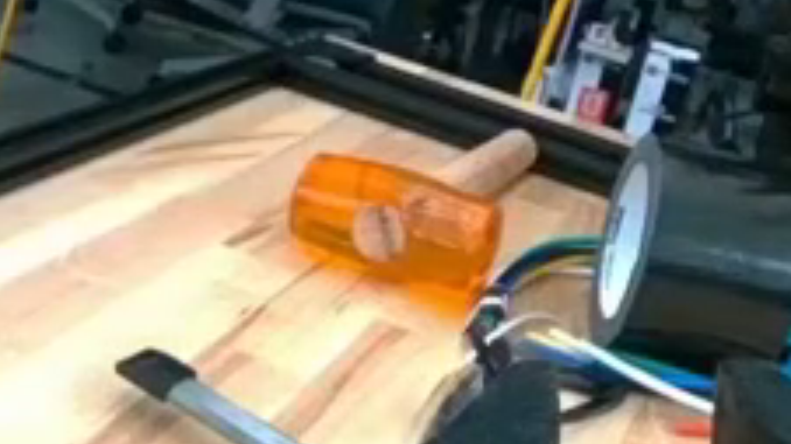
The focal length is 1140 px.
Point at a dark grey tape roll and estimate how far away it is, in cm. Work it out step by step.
Location: (708, 228)
Opposite edges: (681, 362), (724, 171)
Span in pixels = sqrt((724 - 681)^2 + (362 - 171)^2) = 196 px
True span: about 9.0 cm
Distance = focal length * true span / span in pixels = 1140 * 9.0 / 196 = 52.3 cm
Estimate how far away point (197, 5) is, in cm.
308.3
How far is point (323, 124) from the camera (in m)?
0.75
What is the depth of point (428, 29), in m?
2.50
